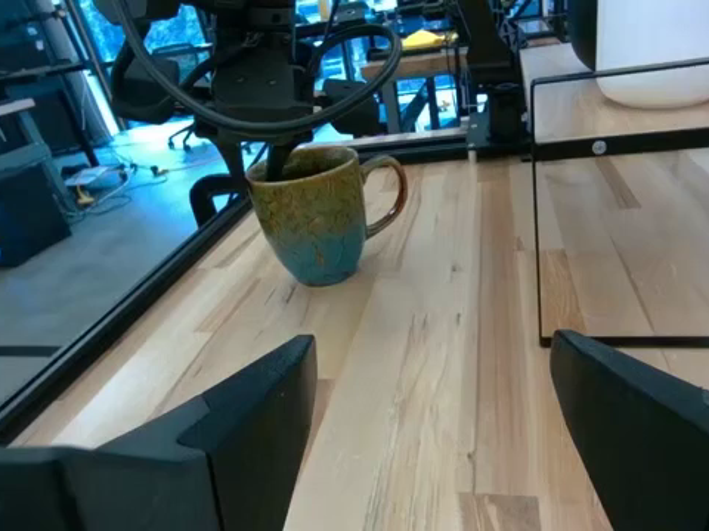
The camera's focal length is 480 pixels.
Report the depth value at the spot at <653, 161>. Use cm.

about 57.7 cm

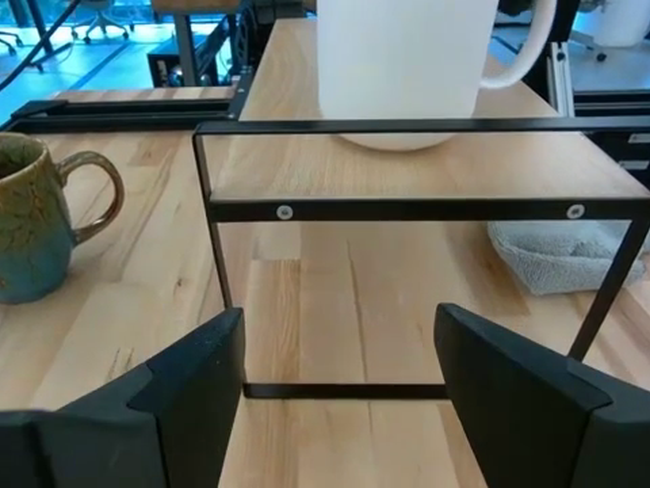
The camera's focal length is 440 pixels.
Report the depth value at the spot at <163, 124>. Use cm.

about 62.4 cm

